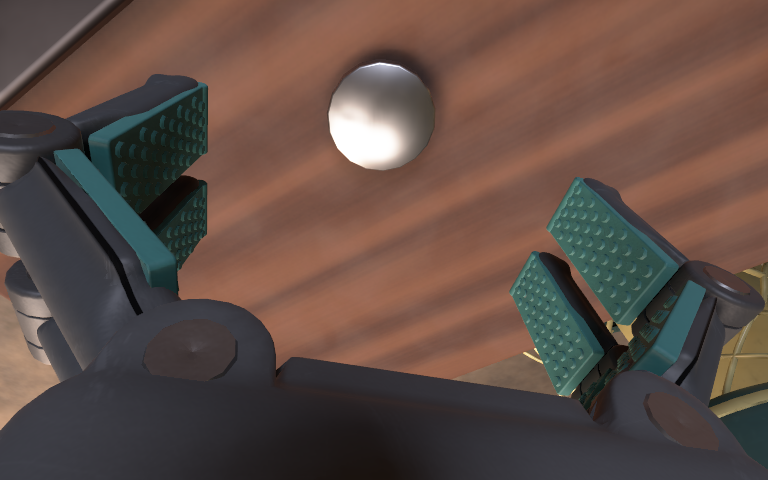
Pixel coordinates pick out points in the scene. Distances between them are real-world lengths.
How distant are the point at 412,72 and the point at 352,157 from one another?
5.2cm

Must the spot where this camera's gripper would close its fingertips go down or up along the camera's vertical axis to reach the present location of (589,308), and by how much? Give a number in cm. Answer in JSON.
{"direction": "down", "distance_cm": 3.3}

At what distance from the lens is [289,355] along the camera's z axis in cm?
30.9

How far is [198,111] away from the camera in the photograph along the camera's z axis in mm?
104

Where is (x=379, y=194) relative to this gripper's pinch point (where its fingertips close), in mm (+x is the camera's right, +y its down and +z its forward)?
(-3, -15, 102)

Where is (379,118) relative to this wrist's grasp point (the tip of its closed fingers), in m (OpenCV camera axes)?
(-0.002, -0.049, 0.063)

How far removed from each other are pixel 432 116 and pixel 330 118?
0.170 ft

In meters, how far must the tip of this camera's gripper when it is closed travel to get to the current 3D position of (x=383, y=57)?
0.098

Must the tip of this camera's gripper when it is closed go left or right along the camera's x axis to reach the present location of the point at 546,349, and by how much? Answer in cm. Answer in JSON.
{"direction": "right", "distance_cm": 5.1}

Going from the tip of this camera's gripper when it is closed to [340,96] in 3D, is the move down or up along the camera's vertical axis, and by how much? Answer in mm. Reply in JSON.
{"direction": "up", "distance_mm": 58}

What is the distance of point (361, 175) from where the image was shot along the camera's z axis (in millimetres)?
224

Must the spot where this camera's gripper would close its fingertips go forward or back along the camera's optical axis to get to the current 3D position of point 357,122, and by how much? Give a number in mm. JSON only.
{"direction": "forward", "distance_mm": 65}

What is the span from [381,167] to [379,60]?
0.174 ft

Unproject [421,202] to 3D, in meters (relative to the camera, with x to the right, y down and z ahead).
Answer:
(0.023, -0.023, 0.235)

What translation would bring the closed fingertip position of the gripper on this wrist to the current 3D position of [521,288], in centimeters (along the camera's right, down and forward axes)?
(5.0, 2.9, 1.4)

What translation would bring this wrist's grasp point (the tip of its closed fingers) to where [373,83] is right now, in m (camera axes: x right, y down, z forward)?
(-0.005, -0.063, 0.056)

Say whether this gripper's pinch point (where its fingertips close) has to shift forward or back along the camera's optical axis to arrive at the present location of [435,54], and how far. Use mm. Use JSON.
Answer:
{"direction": "forward", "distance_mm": 60}

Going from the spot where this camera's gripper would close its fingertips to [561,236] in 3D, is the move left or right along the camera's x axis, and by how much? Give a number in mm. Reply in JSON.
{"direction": "right", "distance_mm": 57}

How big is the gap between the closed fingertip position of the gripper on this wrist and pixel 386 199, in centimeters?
10.5

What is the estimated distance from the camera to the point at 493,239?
0.825ft
